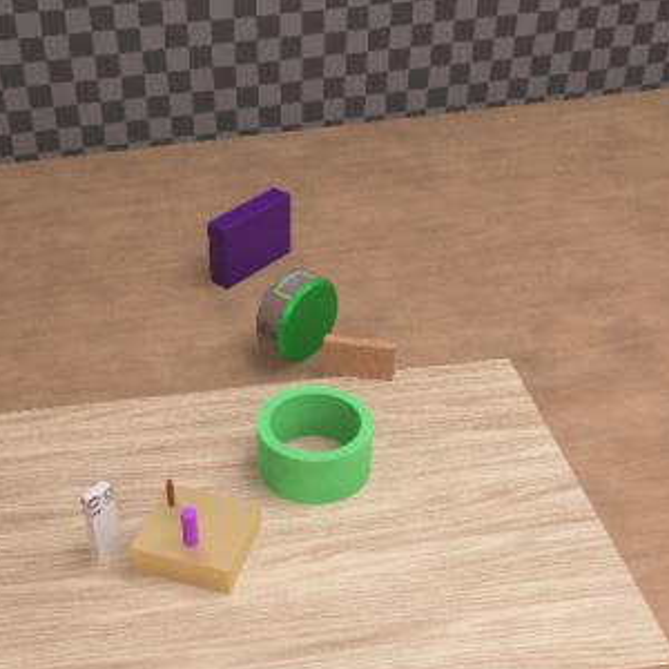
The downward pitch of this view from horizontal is 35°.
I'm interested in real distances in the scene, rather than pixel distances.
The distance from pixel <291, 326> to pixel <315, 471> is 180mm.
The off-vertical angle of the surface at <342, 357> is 0°.
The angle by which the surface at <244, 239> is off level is 90°.
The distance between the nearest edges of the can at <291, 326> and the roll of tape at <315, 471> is 78mm.
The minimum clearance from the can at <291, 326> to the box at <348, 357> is 18mm.
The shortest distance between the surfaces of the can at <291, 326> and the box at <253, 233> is 112mm.
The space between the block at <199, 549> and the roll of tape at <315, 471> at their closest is 37mm.
